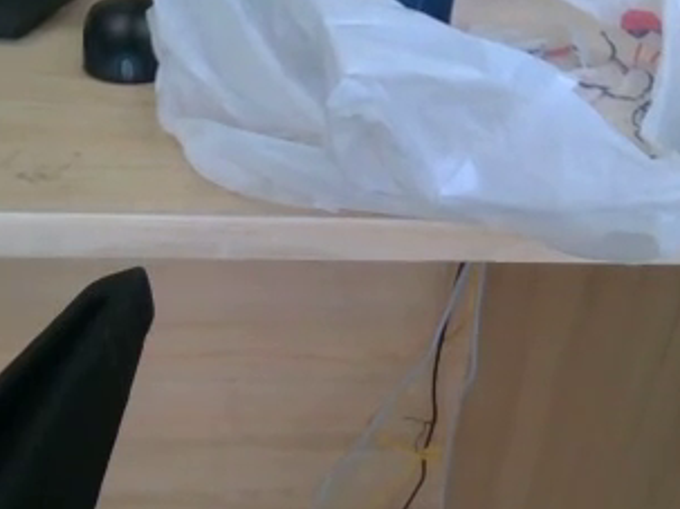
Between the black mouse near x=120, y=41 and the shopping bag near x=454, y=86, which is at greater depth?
black mouse
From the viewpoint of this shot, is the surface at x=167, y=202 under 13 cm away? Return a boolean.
False
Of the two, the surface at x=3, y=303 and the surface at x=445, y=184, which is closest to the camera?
surface at x=445, y=184
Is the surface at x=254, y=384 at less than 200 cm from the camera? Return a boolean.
True
